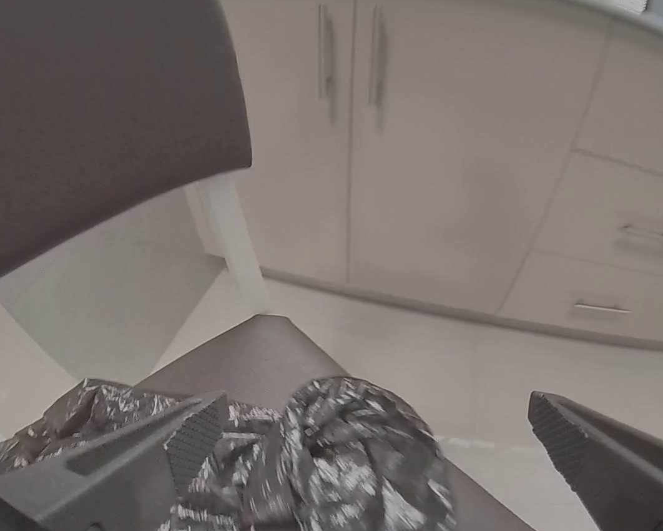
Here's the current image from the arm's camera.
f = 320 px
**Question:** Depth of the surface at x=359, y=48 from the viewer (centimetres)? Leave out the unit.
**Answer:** 42.7

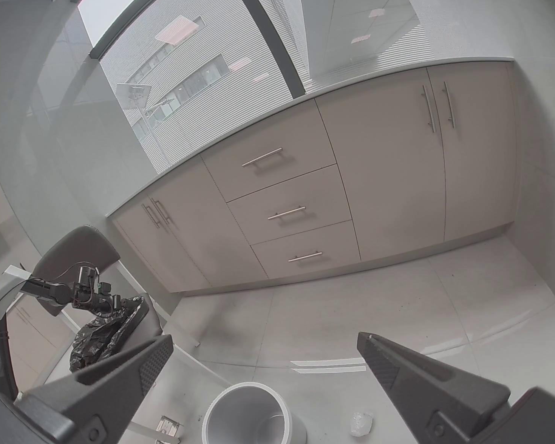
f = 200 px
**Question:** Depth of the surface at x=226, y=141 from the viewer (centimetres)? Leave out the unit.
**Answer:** 65.2

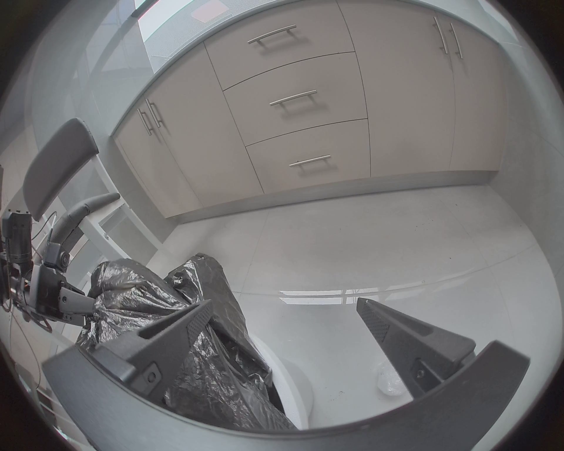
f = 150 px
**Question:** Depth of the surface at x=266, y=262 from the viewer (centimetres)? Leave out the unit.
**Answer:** 52.3

